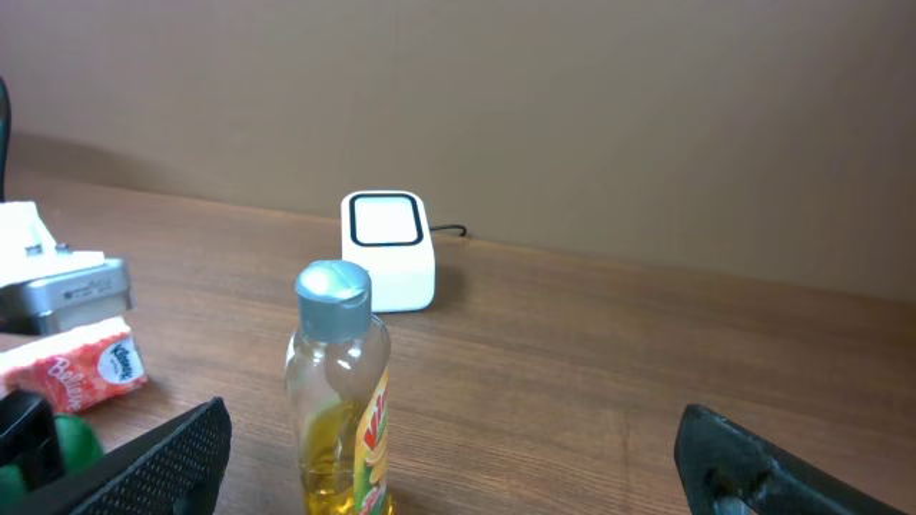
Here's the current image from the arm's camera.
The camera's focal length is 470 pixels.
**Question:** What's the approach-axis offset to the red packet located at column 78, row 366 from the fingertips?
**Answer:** 6.9 inches

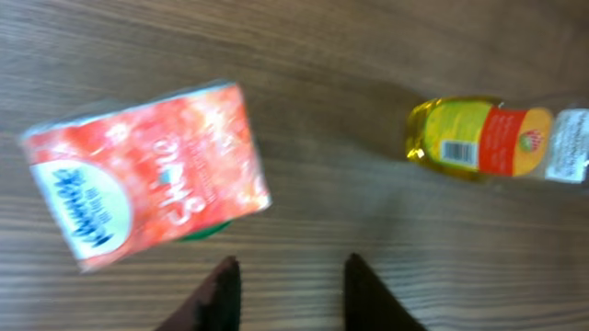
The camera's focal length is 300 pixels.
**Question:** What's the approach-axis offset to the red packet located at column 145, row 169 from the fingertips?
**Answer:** 0.8 inches

